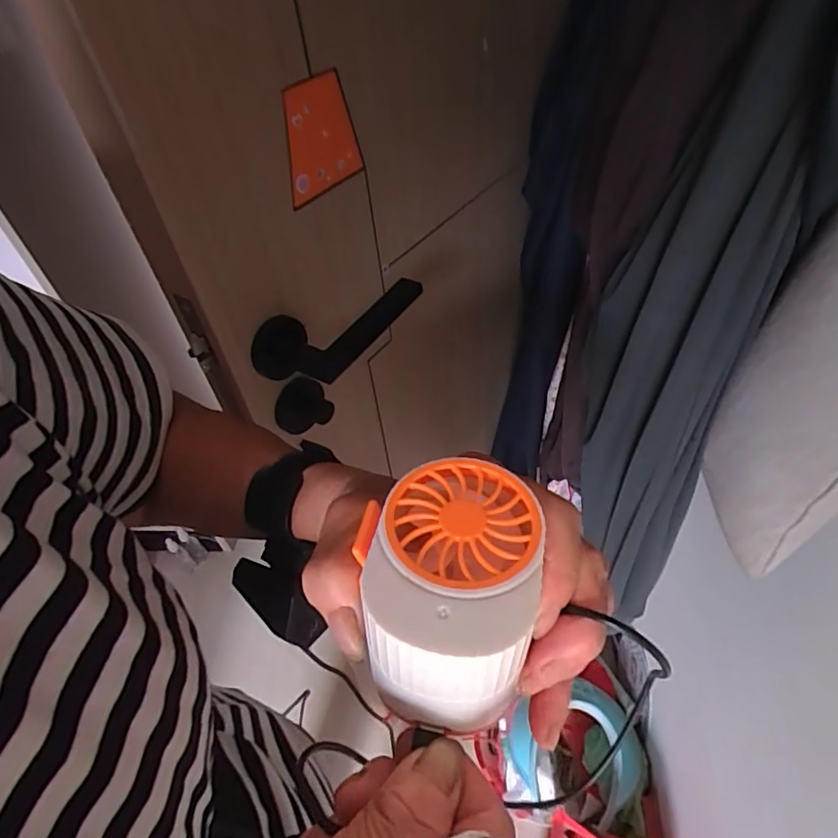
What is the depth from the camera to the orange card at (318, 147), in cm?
38.8
